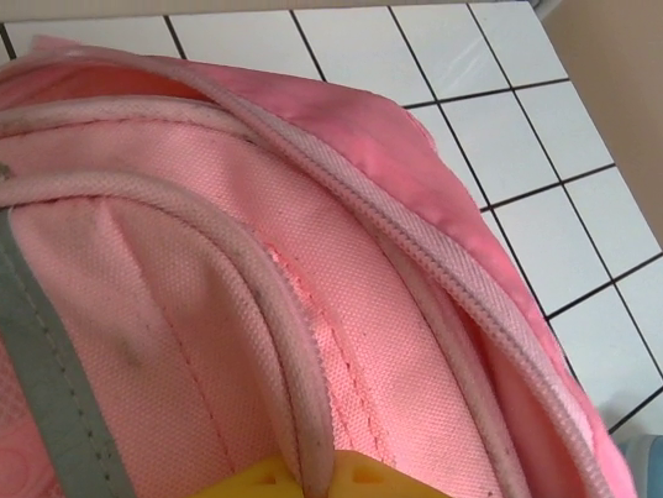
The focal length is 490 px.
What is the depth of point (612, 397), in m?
0.392
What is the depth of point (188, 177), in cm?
9.5
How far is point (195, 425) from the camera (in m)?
0.088
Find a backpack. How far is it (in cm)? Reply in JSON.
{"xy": [195, 272], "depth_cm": 8.6}
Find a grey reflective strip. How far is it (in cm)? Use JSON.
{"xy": [61, 400], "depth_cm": 8.5}
